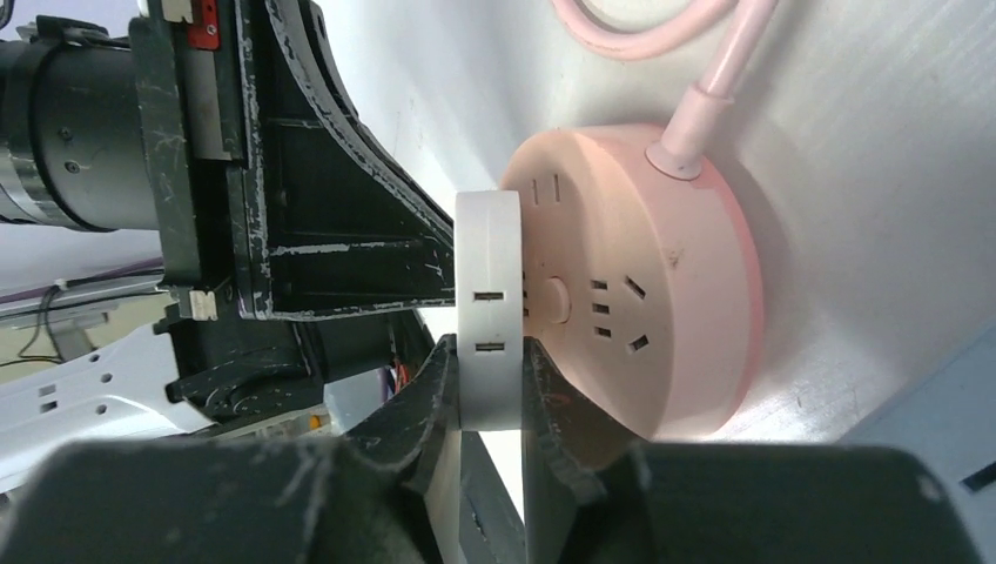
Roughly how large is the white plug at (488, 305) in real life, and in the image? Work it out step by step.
True size ≈ 6.0 cm
Edges: (486, 192), (492, 430)
Apparent size = √((492 − 486)² + (430 − 192)²) = 238 px
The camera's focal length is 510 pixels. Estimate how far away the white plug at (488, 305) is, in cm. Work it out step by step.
Distance = focal length × true size ÷ apparent size = 510 × 6.0 ÷ 238 = 12.9 cm
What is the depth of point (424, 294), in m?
0.18
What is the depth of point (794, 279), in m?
0.12
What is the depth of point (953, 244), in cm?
9.1
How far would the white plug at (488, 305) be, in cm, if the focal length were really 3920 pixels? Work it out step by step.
Distance = focal length × true size ÷ apparent size = 3920 × 6.0 ÷ 238 = 98.8 cm
